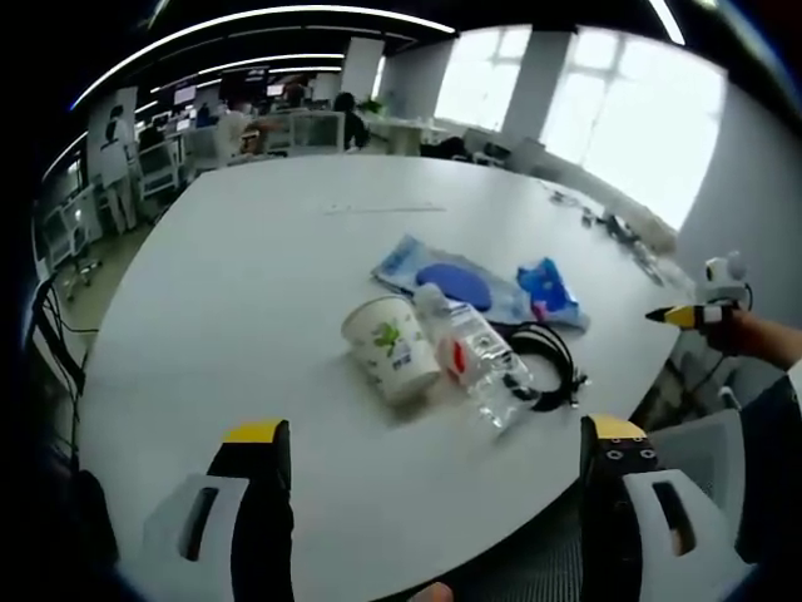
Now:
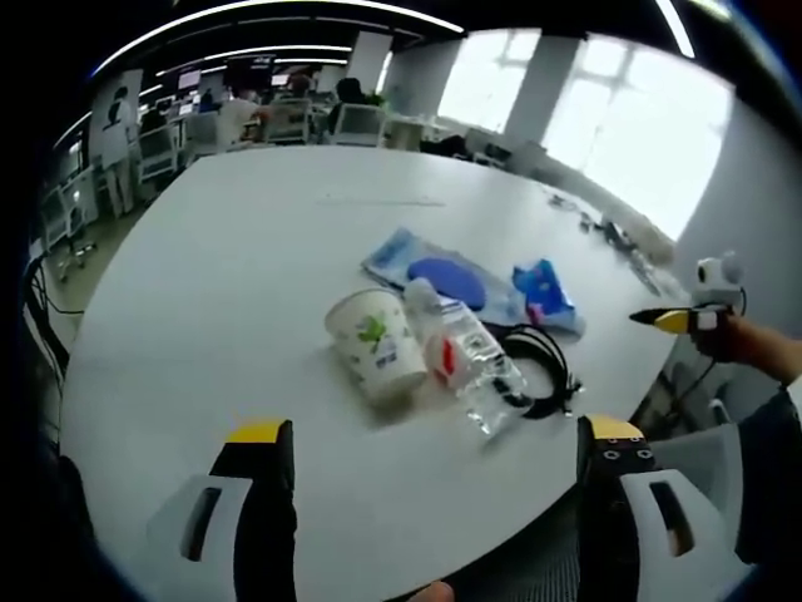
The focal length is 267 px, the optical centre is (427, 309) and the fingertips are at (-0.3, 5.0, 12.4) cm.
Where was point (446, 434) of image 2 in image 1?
[458, 429]
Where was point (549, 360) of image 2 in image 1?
[555, 355]
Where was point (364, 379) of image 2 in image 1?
[381, 381]
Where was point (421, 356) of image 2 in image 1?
[434, 357]
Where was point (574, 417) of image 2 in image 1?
[579, 411]
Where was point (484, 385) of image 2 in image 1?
[494, 381]
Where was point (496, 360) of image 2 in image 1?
[504, 357]
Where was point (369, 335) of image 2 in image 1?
[384, 340]
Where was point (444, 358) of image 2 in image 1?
[455, 357]
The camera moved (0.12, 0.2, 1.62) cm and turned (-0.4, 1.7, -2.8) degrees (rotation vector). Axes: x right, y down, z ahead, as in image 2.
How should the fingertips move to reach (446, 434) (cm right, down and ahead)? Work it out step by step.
Match in image 1: (458, 429)
Lens distortion: small
Corrected for the turn = (458, 429) rotated by (0.4, -1.7, 2.8) degrees = (444, 428)
Shift in y = 428 - 434 = -6 px, too small to triangulate
Estimated depth: about 21.5 cm
Right of the camera: about 1.7 cm
Down from the camera: about 11.0 cm
From the fingertips = (right, down, depth) - fingertips = (1.7, 11.0, 21.5) - (-0.3, 5.0, 12.4) = (2.0, 6.0, 9.1) cm
Would the fingertips close on that exact spot? no
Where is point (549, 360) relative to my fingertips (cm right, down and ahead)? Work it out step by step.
Match in image 1: (555, 355)
Lens distortion: small
Corrected for the turn = (555, 355) rotated by (0.4, -1.7, 2.8) degrees = (543, 358)
Shift in x = 543 - 549 = -6 px, too small to triangulate
Estimated depth: about 30.1 cm
Right of the camera: about 15.1 cm
Down from the camera: about 6.3 cm
From the fingertips = (right, down, depth) - fingertips = (15.1, 6.3, 30.1) - (-0.3, 5.0, 12.4) = (15.4, 1.3, 17.7) cm
Would the fingertips close on that exact spot? no
